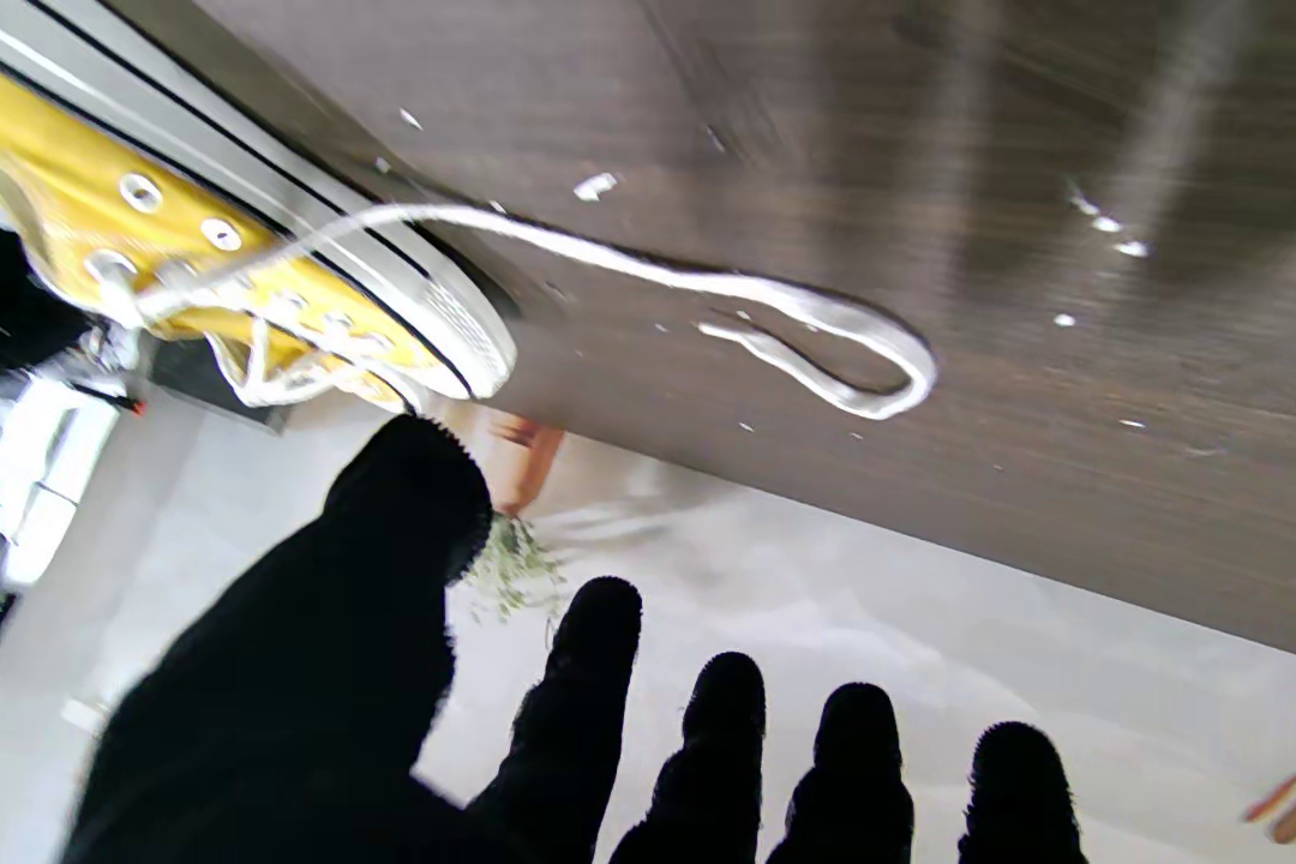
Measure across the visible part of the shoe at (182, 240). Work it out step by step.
True size ≈ 7.8 cm
Edge pixels: (123, 323), (263, 129)
Apparent size = √((263 - 123)² + (323 - 129)²) = 239 px
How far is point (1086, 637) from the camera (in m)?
0.478
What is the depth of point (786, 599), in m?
0.559
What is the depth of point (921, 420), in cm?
27.0
